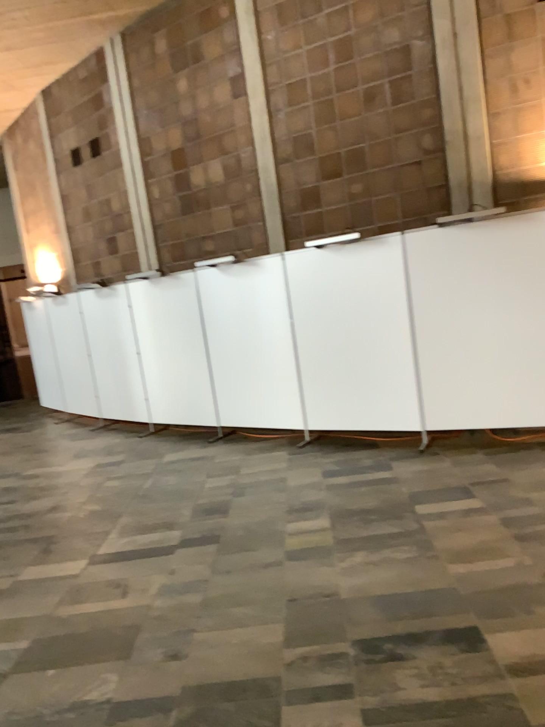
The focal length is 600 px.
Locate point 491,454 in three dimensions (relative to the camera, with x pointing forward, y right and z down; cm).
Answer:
(496, 182, 82)

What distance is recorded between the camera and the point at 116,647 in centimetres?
294

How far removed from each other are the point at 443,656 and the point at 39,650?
197 cm

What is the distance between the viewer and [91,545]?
423 centimetres

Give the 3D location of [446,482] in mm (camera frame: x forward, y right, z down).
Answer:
(4473, 1302, 949)

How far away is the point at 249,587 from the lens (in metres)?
3.32

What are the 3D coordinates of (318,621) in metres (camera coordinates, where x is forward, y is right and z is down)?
(2.91, 0.23, 1.29)

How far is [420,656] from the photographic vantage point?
8.47 feet

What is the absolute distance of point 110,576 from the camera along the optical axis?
371 centimetres

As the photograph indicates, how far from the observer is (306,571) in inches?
135

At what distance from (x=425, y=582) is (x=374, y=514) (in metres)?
0.94

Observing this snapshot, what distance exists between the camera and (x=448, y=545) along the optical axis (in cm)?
351

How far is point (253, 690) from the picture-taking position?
8.17ft

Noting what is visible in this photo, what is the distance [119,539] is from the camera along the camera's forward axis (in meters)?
4.25
